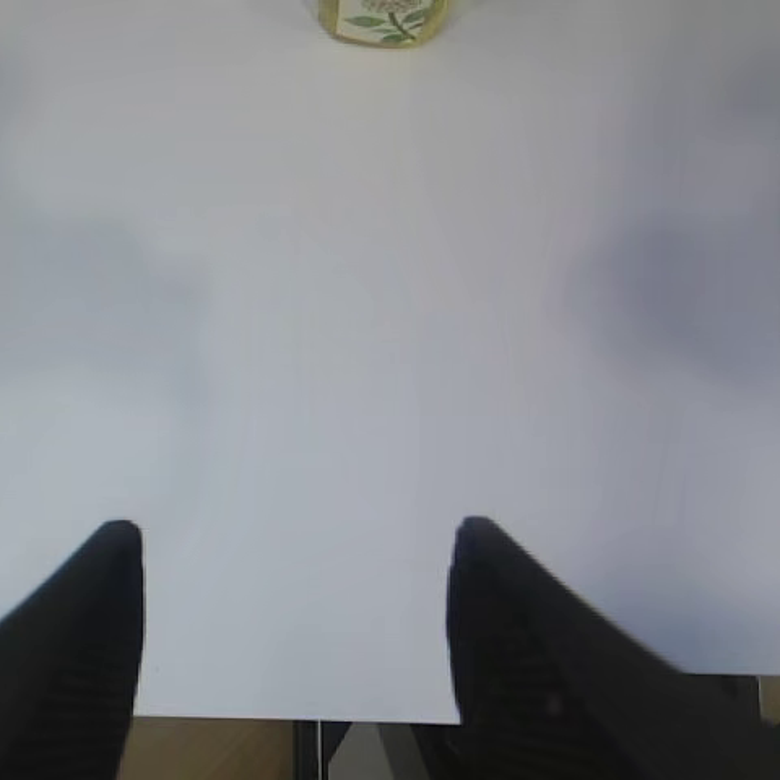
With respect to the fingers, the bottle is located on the right.
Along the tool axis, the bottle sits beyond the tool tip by twenty-nine centimetres.
